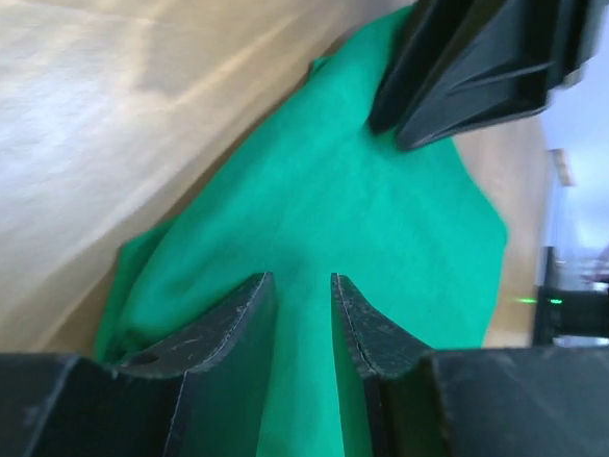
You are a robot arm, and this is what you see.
[INFO] the green cloth at (398, 221) distance to camera: 21.6 cm
[INFO] point (473, 159)/point (58, 278) closer to camera: point (58, 278)
[INFO] measured depth of point (529, 113): 19.6 cm
[INFO] camera proximity point (101, 264) vs point (223, 131): point (101, 264)
[INFO] depth offset point (480, 269) relative to point (331, 411): 11.7 cm
